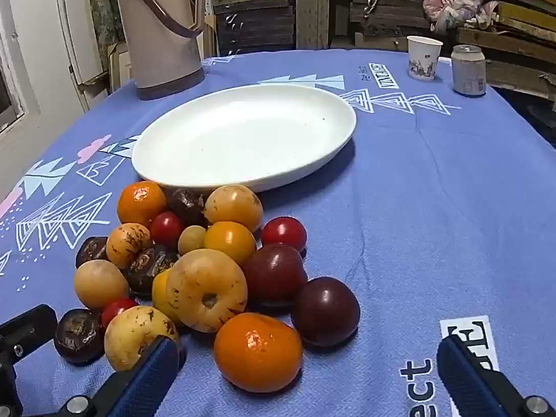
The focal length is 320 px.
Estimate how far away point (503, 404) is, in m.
0.065
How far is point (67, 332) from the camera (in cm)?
16.8
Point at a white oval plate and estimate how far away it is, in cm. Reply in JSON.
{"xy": [209, 160], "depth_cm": 33.1}
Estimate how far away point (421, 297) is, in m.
0.204
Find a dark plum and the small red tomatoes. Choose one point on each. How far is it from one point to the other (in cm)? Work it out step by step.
Dark plum: pixel (327, 311), depth ≈ 16.6 cm
Small red tomatoes: pixel (284, 231), depth ≈ 22.0 cm
Offset across the image ≈ 5.3 cm
Depth offset = 22.0 - 16.6 = 5.4 cm
Distance = √(offset across the image² + depth offset²) = √(5.3² + 5.4²) = 7.6 cm
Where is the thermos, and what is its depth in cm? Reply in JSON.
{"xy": [160, 16], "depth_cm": 42.5}
